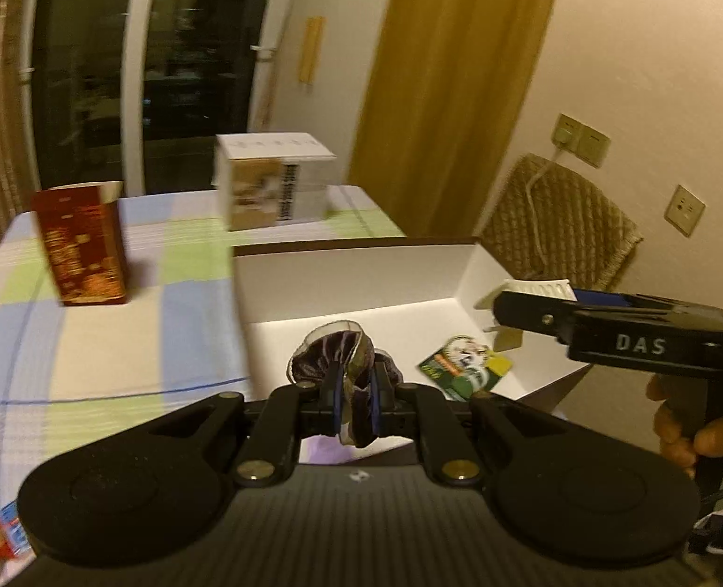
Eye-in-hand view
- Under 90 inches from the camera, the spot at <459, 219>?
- Yes.
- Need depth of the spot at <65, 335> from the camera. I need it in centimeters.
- Approximately 32.1 centimeters.
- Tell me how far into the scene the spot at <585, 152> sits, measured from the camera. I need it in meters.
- Somewhere near 0.712 meters.
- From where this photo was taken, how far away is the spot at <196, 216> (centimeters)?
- 57.3 centimeters or so.
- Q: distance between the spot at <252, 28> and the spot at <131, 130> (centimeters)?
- It comes to 73.4 centimeters.
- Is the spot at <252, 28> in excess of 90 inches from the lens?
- No.
